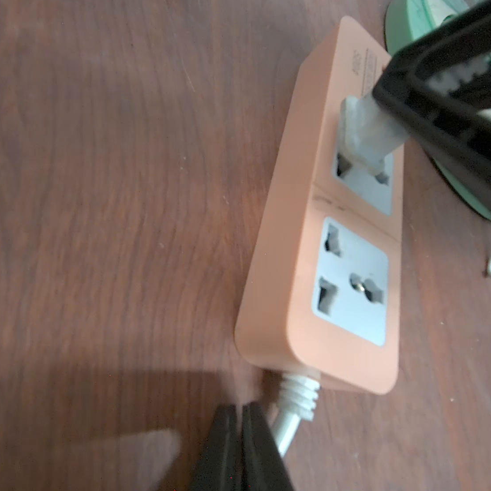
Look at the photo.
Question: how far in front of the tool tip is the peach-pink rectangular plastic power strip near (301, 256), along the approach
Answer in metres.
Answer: 0.015 metres.

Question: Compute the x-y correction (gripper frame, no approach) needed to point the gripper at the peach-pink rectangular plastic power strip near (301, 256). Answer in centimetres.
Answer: Right by 1.7 centimetres; up by 4.4 centimetres.

